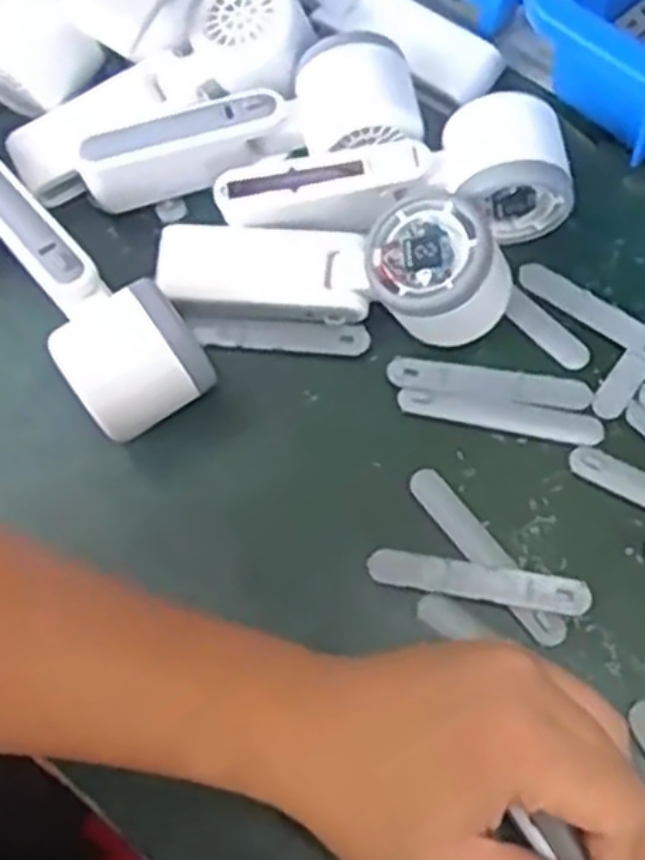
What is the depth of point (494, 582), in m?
0.42
